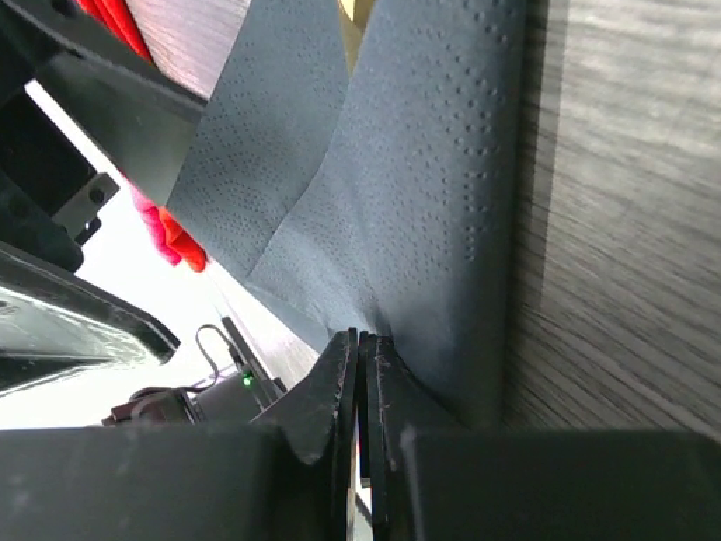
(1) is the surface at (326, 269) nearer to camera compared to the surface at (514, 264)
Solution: Nope
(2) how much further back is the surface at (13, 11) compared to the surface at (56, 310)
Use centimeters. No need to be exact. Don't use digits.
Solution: Four centimetres
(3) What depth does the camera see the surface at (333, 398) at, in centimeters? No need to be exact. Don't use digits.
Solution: Nine centimetres
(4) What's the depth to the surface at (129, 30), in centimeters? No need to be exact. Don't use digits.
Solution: Twenty-eight centimetres
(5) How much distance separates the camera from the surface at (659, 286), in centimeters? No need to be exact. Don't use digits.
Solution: Six centimetres
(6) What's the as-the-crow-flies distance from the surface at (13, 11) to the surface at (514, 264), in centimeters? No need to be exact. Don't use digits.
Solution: Sixteen centimetres
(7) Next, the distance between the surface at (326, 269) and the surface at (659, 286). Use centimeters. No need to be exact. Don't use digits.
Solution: Eleven centimetres
